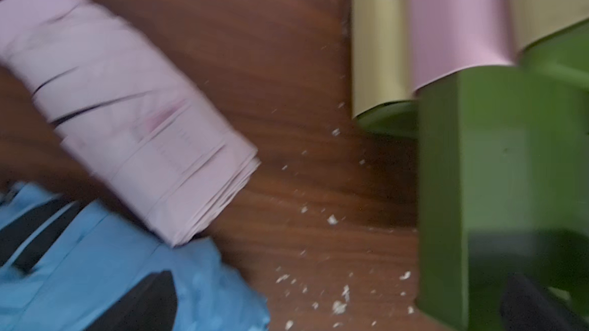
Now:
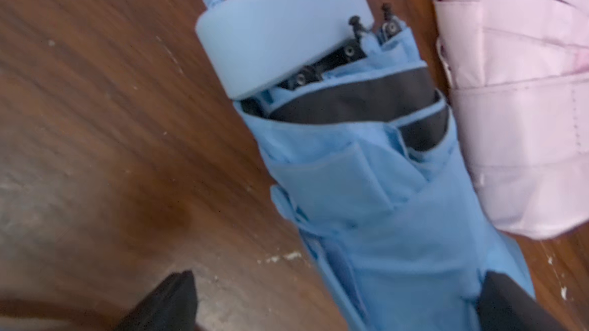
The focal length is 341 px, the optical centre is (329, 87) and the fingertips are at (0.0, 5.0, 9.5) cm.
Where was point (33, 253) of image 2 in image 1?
out of view
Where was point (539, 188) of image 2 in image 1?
[168, 210]
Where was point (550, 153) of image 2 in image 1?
[164, 186]
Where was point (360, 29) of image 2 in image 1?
out of view
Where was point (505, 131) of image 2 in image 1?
[131, 195]
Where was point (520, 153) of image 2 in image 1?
[147, 198]
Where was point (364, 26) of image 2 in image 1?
out of view
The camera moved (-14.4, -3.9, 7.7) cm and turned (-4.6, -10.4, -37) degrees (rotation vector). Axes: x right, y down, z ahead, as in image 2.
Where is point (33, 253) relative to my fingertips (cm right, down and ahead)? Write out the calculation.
Same point in image 1: out of view, so can't triangulate
Depth by eye ≈ 9.4 cm
Right of the camera ≈ -8.2 cm
Down from the camera ≈ 4.3 cm
Offset = (right, down, depth) − fingertips = (-8.2, 4.3, 9.4) − (0.0, 5.0, 9.5) = (-8.2, -0.7, -0.1) cm
Between the fingers? no
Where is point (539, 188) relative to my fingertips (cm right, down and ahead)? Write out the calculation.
Same point in image 1: (168, 210)
Lens distortion: small
With the camera's turn undone = (168, 210) rotated by (4.6, 10.4, 37) degrees = (208, 82)
Parallax in x = 208 − 539 = -331 px
Pixels from centre = 208 − 329 = -121 px
Depth = (focal length × move right − pixels from centre × move ahead) ÷ parallax = (341 × (-14.4) − (-121) × 7.7) ÷ (-331) = (-4910.4 − (-931.7)) ÷ (-331) = -3978.7 ÷ (-331) = 12.0 cm
Right of the camera ≈ 7.4 cm
Down from the camera ≈ 3.3 cm
Offset = (right, down, depth) − fingertips = (7.4, 3.3, 12.0) − (0.0, 5.0, 9.5) = (7.4, -1.7, 2.5) cm
Between the fingers? no
